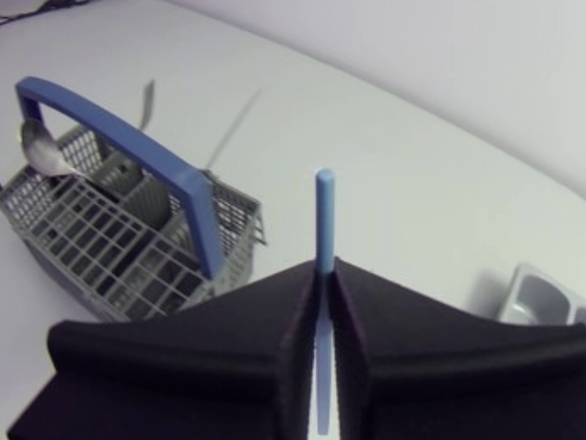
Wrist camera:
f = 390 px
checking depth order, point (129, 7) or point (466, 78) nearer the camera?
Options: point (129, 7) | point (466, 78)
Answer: point (466, 78)
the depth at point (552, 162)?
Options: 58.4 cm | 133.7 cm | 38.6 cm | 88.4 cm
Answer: 58.4 cm
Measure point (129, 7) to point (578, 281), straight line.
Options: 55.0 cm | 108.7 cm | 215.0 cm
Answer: 108.7 cm
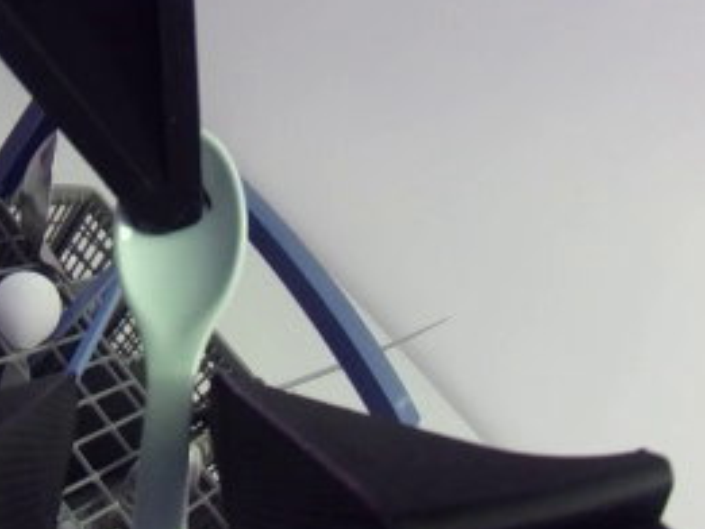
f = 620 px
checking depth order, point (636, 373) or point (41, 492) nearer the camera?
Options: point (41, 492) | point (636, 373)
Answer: point (41, 492)
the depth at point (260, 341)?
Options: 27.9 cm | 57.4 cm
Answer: 57.4 cm
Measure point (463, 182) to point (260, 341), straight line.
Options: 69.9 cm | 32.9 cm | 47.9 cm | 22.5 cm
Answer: 32.9 cm
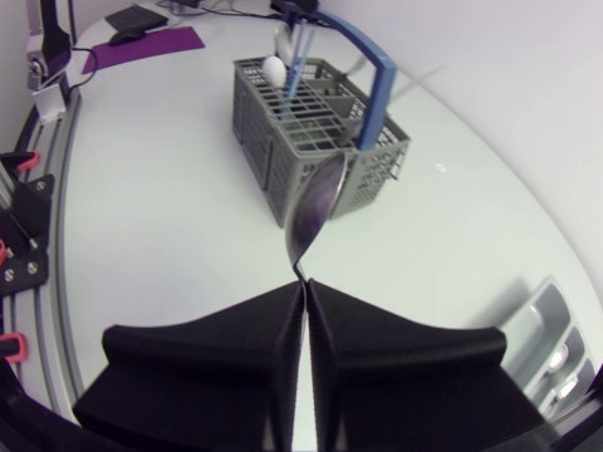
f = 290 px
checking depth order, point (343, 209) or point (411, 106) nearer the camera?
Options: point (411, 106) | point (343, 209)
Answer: point (343, 209)
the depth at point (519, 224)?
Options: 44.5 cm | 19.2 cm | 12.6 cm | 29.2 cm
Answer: 44.5 cm
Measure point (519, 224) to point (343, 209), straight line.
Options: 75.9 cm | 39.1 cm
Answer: 39.1 cm
